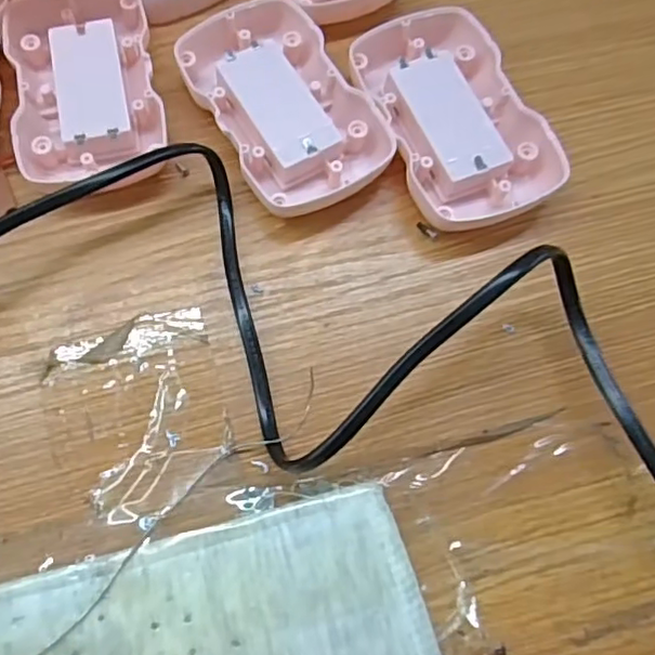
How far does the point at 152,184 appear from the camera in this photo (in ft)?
0.79

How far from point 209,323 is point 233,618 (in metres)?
0.09

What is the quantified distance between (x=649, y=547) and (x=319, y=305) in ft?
0.42

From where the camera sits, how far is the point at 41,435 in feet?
0.68

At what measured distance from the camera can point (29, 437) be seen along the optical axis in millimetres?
208

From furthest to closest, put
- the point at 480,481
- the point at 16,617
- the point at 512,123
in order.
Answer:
the point at 512,123
the point at 480,481
the point at 16,617

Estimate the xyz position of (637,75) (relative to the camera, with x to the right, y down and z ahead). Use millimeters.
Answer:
(125, -103, 271)

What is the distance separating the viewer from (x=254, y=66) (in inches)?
9.48

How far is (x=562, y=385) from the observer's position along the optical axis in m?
0.23

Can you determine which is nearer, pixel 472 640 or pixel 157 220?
pixel 472 640

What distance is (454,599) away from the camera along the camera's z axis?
0.20m

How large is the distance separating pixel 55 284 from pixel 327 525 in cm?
12.4

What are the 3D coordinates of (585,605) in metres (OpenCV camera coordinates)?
(0.077, 0.084, 0.210)

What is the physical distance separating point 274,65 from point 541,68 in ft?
0.36

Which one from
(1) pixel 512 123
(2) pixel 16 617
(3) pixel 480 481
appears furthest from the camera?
(1) pixel 512 123

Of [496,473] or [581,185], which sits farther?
[581,185]

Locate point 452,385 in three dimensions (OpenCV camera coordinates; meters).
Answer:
(0.042, 0.020, 0.228)

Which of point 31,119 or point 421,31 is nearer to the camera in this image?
point 31,119

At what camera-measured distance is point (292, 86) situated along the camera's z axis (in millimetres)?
239

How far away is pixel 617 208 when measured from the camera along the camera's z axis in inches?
9.99

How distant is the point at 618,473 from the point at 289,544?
0.11 meters

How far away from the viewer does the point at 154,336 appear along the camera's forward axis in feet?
0.72

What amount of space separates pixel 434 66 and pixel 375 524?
168 mm
